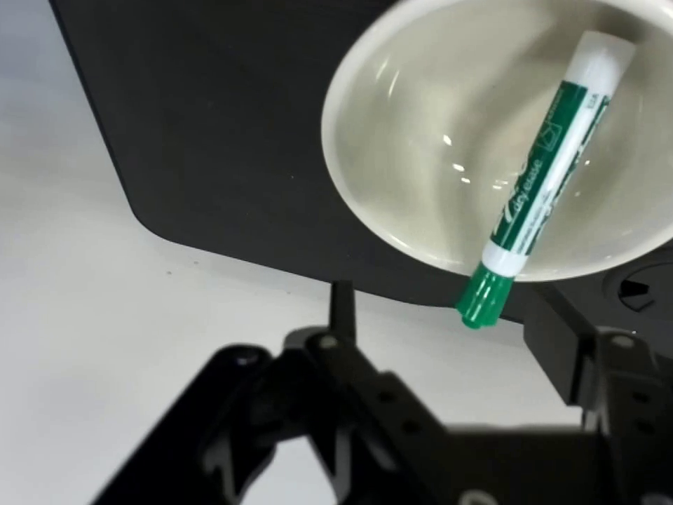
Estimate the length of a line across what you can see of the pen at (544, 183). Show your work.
Real span ≈ 1.5 cm
Edges: (522, 172), (561, 191)
Span in the image = sqrt((561 - 522)^2 + (191 - 172)^2) = 43 px
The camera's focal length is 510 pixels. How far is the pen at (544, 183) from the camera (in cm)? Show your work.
Distance = focal length * real span / span in the image = 510 * 1.5 / 43 = 17.8 cm
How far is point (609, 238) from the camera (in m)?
0.198
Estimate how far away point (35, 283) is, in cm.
50.5
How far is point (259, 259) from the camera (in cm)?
37.0
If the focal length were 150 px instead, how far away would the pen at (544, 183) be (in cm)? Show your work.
Distance = focal length * real span / span in the image = 150 * 1.5 / 43 = 5.2 cm
